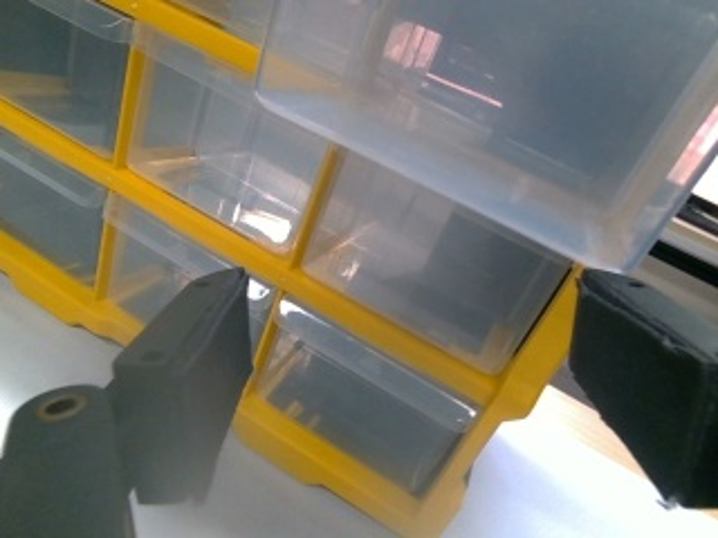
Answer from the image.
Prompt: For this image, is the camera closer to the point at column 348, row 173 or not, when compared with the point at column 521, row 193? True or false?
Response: false

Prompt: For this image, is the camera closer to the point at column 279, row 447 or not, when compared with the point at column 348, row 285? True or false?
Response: false

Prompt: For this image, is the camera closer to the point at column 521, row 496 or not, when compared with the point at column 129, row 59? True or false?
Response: false

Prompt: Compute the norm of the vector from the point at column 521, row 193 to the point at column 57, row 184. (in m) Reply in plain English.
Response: That's roughly 0.278 m.

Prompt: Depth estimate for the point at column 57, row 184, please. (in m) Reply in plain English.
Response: I'd say 0.291 m.

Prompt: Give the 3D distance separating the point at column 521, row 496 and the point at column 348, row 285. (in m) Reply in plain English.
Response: They're about 0.218 m apart.

